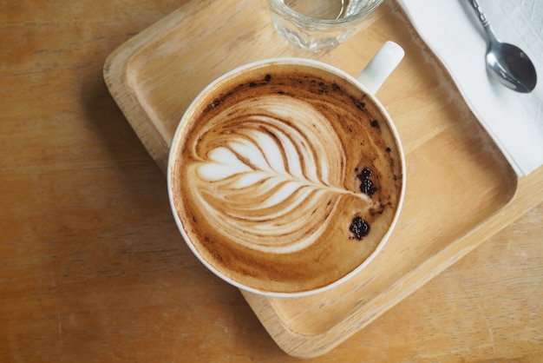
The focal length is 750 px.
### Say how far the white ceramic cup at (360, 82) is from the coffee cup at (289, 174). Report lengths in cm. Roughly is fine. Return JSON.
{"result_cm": 5}

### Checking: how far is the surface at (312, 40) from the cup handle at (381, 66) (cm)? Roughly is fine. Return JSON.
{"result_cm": 6}

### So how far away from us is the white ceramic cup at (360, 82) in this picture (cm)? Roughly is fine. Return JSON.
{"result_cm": 33}

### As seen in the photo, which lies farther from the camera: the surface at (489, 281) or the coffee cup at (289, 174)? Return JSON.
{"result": "surface at (489, 281)"}

